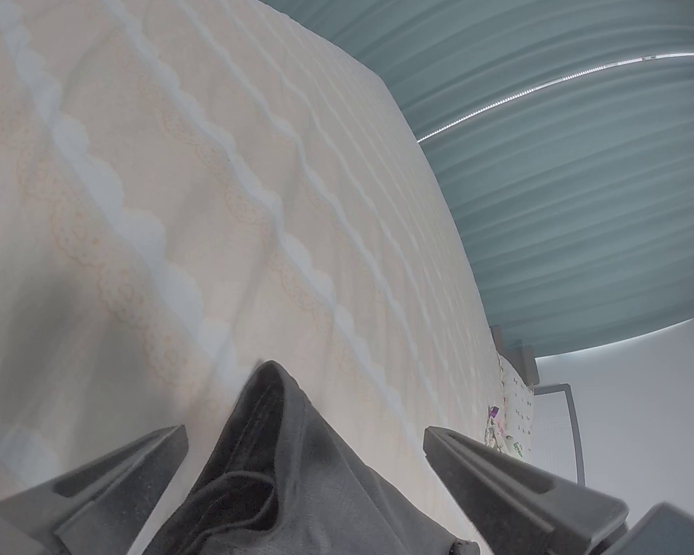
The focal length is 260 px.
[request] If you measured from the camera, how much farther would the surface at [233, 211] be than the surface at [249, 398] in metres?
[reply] approximately 0.023 m
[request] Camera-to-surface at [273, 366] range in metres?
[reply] approximately 0.103 m
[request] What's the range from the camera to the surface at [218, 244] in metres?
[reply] approximately 0.102 m
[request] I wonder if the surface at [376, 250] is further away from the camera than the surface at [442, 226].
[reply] no
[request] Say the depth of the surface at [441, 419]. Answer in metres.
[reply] approximately 0.300 m
